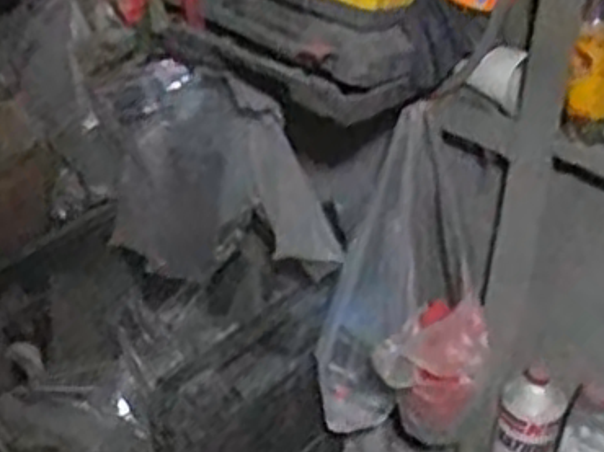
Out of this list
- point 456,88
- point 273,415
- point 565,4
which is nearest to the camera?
point 565,4

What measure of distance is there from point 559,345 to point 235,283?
1.550 feet

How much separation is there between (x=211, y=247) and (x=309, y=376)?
209 millimetres

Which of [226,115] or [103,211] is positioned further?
[103,211]

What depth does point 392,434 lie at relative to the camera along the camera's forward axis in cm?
151.2

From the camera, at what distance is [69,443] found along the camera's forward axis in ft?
4.379

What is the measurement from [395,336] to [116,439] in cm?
39.4

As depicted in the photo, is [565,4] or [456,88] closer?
[565,4]

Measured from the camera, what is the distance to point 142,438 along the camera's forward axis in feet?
4.399

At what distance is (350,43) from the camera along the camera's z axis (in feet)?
3.546

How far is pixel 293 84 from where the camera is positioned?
1128 mm

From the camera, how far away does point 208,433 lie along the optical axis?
1.217m

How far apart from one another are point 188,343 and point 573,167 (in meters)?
0.584

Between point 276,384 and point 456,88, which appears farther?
point 276,384

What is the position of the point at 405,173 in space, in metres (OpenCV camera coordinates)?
(0.117, -0.059, 1.204)

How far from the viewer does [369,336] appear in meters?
1.257

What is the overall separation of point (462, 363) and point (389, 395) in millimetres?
139

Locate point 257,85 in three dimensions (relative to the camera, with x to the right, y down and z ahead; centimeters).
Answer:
(-5.1, -15.8, 120.5)

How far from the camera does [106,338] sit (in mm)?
1413

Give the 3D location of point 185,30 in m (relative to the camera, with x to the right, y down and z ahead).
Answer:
(-0.128, -0.214, 1.171)

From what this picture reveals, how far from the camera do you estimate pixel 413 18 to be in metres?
1.144

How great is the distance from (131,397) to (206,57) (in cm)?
45.8

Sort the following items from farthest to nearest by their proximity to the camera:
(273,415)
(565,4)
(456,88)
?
1. (273,415)
2. (456,88)
3. (565,4)
